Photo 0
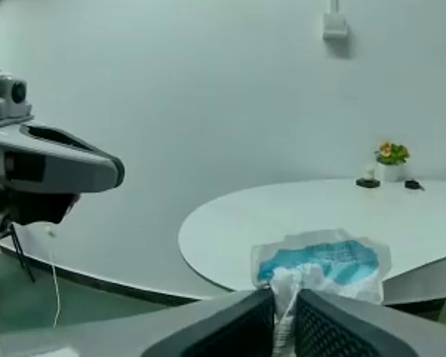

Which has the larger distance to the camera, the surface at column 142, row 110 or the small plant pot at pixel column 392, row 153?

the surface at column 142, row 110

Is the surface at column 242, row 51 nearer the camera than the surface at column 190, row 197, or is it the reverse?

the surface at column 242, row 51

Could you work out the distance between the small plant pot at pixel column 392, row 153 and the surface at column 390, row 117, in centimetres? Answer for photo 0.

~14.6 cm

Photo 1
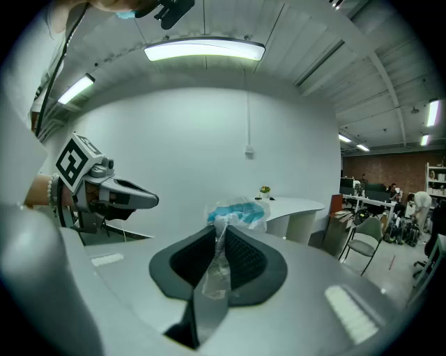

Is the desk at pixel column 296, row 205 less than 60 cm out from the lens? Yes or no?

no

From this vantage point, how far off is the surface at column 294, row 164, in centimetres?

~123.5 cm

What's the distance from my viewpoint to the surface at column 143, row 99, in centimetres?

~109.6 cm

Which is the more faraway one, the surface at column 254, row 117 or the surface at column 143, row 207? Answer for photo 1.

the surface at column 254, row 117

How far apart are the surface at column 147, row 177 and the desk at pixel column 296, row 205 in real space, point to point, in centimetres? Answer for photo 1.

~171.9 cm

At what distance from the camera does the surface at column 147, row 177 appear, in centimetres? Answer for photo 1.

~116.2 cm

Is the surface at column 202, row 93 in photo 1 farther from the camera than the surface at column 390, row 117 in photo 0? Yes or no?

yes

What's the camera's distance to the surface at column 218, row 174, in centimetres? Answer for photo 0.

~91.8 cm

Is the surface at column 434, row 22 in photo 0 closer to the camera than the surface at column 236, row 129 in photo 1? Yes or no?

yes

